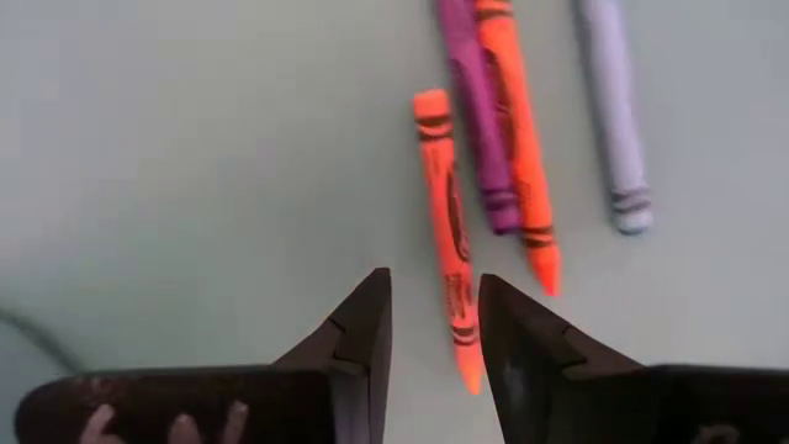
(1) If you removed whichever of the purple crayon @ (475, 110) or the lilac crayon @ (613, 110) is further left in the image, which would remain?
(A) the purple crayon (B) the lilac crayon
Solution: (B) the lilac crayon
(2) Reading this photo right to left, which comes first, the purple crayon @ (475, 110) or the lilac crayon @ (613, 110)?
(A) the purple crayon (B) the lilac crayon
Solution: (B) the lilac crayon
